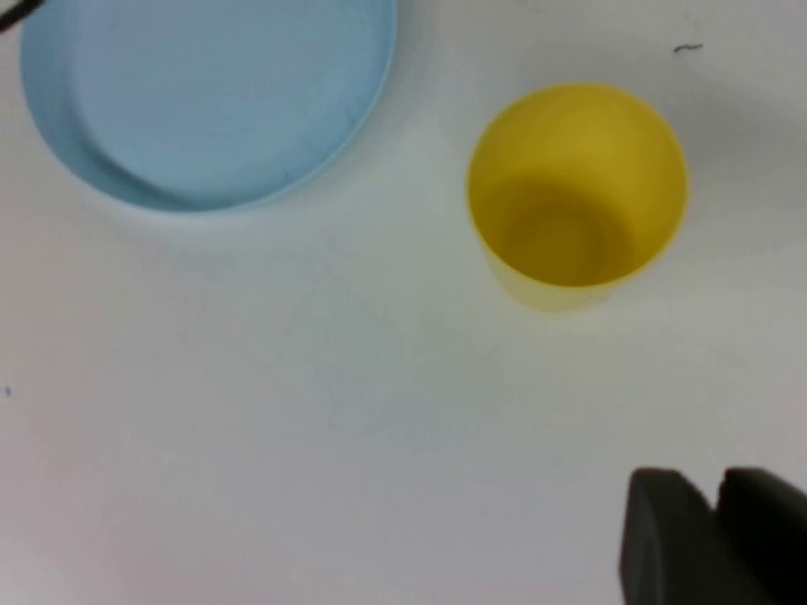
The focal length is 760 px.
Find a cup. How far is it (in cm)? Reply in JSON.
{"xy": [579, 189], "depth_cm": 34.7}
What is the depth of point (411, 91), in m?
0.388
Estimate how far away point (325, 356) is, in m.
0.370
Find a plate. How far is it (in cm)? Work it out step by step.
Location: (208, 102)
Edge pixels: (28, 105), (373, 105)
Span in pixels = 373 - 28 = 345 px
True span: about 17.6 cm
Distance = focal length * true span / span in pixels = 760 * 17.6 / 345 = 38.8 cm
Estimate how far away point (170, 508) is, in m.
0.364
